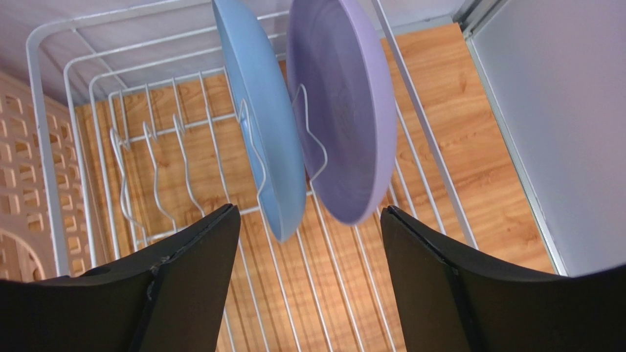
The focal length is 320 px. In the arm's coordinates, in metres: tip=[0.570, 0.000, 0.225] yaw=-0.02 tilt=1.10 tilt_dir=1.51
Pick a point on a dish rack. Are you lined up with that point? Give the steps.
Dish rack: pixel (311, 302)
Spot straight below the gripper: (300, 222)
Offset right in the picture ≈ 0.017 m
Offset up in the picture ≈ -0.075 m
Picture right, in the arm's axes = (cos(yaw), sin(yaw)) = (cos(-0.02), sin(-0.02)) = (1.000, -0.020)
Picture up, in the arm's axes = (-sin(yaw), cos(yaw)) = (0.020, 1.000)
Move = offset right * picture right + offset up * picture up = 0.017 * (1.000, -0.020) + (-0.075) * (0.020, 1.000) = (0.016, -0.075) m
Goal = tip + move = (0.570, 0.000) + (0.016, -0.075) = (0.586, -0.075) m
Length of the move = sqrt(0.016^2 + (-0.075)^2) = 0.077 m
Lined up (within 0.02 m)? 0.077 >= 0.02, so no
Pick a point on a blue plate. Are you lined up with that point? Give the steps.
Blue plate: pixel (255, 75)
Spot straight below the gripper: (300, 222)
Offset right in the picture ≈ -0.027 m
Offset up in the picture ≈ 0.073 m
Picture right, in the arm's axes = (cos(yaw), sin(yaw)) = (cos(-0.02), sin(-0.02)) = (1.000, -0.020)
Picture up, in the arm's axes = (-sin(yaw), cos(yaw)) = (0.020, 1.000)
Move = offset right * picture right + offset up * picture up = -0.027 * (1.000, -0.020) + 0.073 * (0.020, 1.000) = (-0.026, 0.074) m
Goal = tip + move = (0.570, 0.000) + (-0.026, 0.074) = (0.544, 0.074) m
Length of the move = sqrt((-0.026)^2 + 0.074^2) = 0.078 m
Lined up (within 0.02 m)? 0.078 >= 0.02, so no
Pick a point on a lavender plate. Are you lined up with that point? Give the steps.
Lavender plate: pixel (335, 54)
Spot straight below the gripper: (300, 222)
Offset right in the picture ≈ 0.024 m
Offset up in the picture ≈ 0.119 m
Picture right, in the arm's axes = (cos(yaw), sin(yaw)) = (cos(-0.02), sin(-0.02)) = (1.000, -0.020)
Picture up, in the arm's axes = (-sin(yaw), cos(yaw)) = (0.020, 1.000)
Move = offset right * picture right + offset up * picture up = 0.024 * (1.000, -0.020) + 0.119 * (0.020, 1.000) = (0.026, 0.119) m
Goal = tip + move = (0.570, 0.000) + (0.026, 0.119) = (0.596, 0.119) m
Length of the move = sqrt(0.026^2 + 0.119^2) = 0.122 m
Lined up (within 0.02 m)? 0.122 >= 0.02, so no
